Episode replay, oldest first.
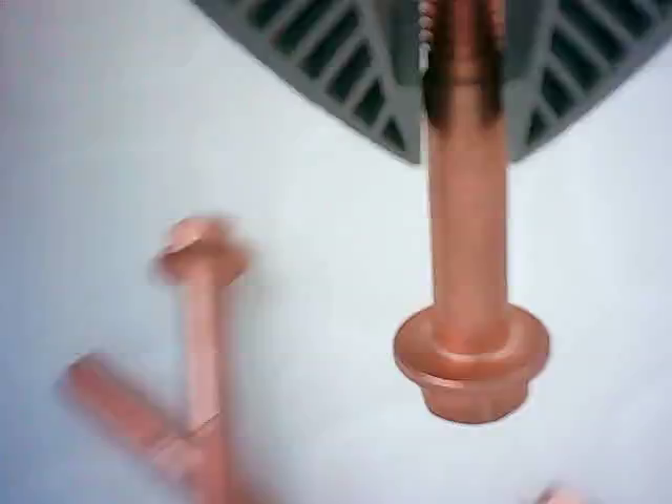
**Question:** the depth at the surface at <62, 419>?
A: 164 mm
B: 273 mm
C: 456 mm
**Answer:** B

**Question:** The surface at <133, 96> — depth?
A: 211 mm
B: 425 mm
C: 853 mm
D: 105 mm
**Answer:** A

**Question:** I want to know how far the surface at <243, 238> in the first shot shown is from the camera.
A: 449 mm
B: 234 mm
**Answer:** B

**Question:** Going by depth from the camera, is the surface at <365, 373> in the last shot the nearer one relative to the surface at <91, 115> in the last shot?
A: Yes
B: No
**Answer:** B

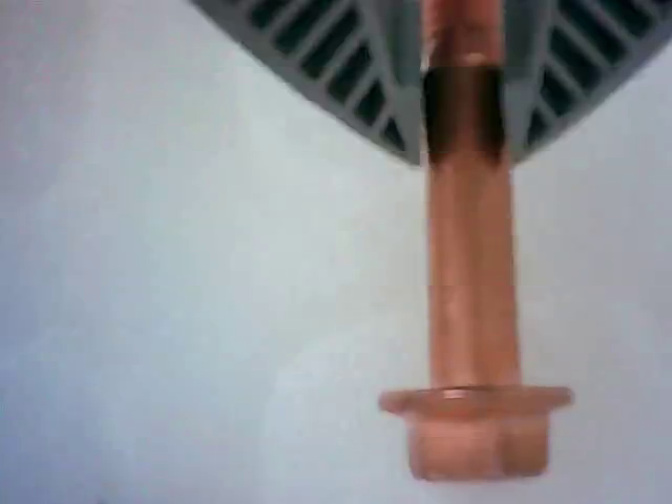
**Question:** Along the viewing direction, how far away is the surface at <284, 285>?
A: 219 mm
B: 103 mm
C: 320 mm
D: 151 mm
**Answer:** D

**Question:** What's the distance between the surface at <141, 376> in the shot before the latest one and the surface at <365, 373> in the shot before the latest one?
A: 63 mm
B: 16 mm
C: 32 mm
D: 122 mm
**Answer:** D

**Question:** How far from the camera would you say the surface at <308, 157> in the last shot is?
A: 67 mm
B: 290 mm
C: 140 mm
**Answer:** C

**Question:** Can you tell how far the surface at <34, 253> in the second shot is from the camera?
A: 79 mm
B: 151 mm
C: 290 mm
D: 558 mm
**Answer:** B

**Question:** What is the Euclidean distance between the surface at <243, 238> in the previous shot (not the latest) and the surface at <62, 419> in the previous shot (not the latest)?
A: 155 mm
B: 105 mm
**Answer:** A

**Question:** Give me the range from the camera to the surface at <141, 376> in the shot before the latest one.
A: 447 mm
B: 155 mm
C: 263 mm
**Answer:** C

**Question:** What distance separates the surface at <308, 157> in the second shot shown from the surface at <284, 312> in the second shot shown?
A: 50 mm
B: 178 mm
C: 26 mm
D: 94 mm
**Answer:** A

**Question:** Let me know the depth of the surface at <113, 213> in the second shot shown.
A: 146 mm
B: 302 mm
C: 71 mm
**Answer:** A

